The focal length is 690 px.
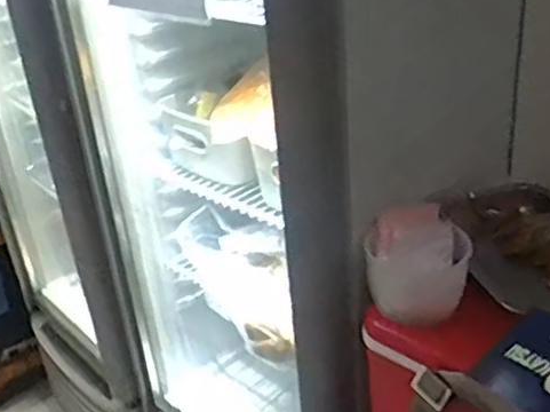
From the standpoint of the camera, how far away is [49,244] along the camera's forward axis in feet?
5.752

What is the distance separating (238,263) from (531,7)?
2.031ft

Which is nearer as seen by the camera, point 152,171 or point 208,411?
point 152,171

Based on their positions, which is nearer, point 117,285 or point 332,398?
point 332,398

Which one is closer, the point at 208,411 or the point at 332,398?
the point at 332,398

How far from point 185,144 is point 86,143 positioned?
0.166m

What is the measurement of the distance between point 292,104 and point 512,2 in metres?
0.559

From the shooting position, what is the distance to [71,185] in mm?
1256

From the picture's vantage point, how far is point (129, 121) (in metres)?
1.179

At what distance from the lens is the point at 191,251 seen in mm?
1134

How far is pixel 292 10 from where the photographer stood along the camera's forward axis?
71.5cm

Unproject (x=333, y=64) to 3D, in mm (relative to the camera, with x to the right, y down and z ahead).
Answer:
(64, -156, 755)

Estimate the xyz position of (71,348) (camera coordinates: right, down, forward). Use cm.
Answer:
(-52.4, 36.6, 177.1)

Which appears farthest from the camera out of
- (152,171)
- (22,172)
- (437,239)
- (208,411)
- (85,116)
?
(22,172)

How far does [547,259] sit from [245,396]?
76.2 centimetres

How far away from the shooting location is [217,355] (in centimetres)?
154.7

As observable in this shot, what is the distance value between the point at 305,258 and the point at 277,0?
1.061 feet

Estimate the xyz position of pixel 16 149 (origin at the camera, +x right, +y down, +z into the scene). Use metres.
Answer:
(-0.621, -0.136, 1.647)

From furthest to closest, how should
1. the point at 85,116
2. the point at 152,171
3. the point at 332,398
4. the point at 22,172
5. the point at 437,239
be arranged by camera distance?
1. the point at 22,172
2. the point at 152,171
3. the point at 85,116
4. the point at 332,398
5. the point at 437,239

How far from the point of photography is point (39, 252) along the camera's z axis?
5.759 ft

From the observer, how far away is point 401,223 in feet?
2.665

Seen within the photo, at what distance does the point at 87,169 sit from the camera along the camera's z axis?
120.7cm

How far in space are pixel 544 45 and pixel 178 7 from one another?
26.34 inches
